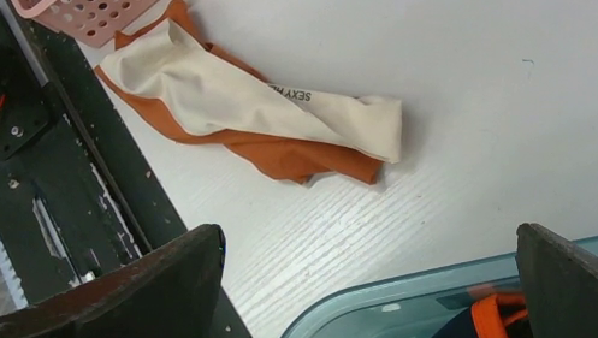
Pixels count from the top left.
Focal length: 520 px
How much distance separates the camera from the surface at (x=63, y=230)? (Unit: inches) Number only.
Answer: 20.2
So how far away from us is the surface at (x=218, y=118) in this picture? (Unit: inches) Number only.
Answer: 17.2
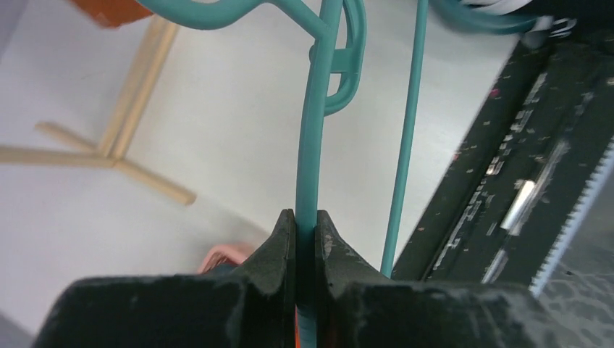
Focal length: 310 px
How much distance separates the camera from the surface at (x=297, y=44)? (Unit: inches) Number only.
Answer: 17.6
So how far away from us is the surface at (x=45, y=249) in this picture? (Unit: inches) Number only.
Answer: 19.3
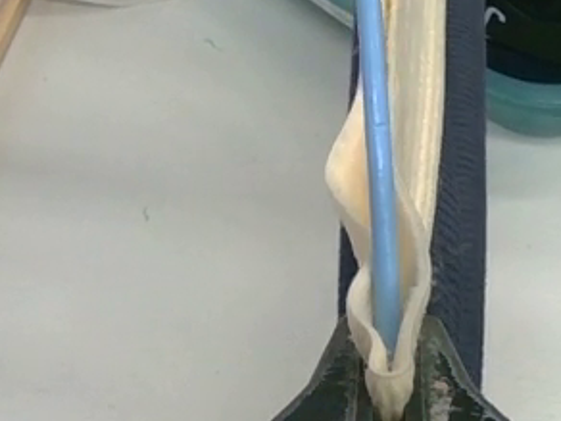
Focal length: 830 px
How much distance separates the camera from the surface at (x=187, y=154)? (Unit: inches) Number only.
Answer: 22.2
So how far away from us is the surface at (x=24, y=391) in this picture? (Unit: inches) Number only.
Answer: 20.1
